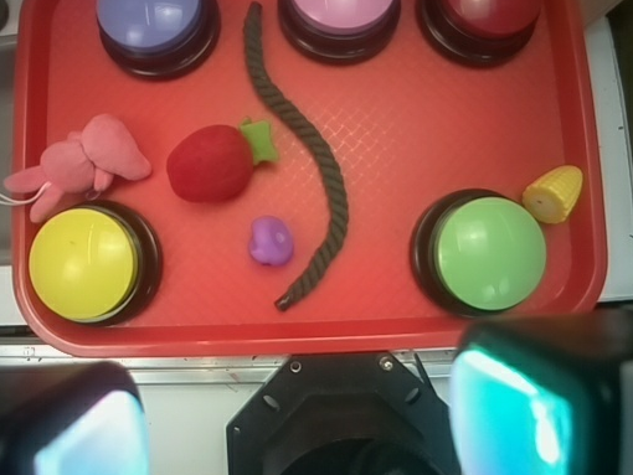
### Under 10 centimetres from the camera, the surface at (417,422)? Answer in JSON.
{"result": false}

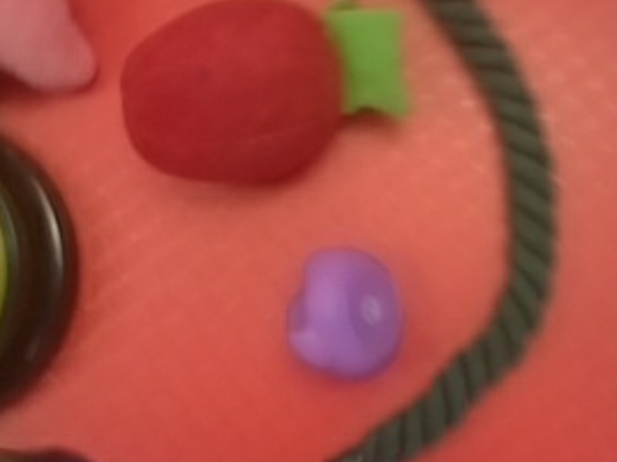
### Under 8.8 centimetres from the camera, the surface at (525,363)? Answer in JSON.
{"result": false}

